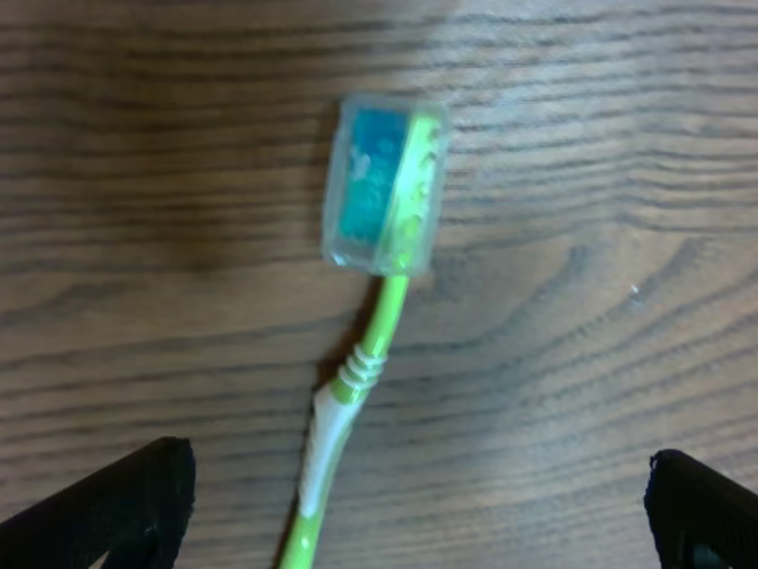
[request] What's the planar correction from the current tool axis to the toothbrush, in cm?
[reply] 0.6cm to the left / 4.9cm up
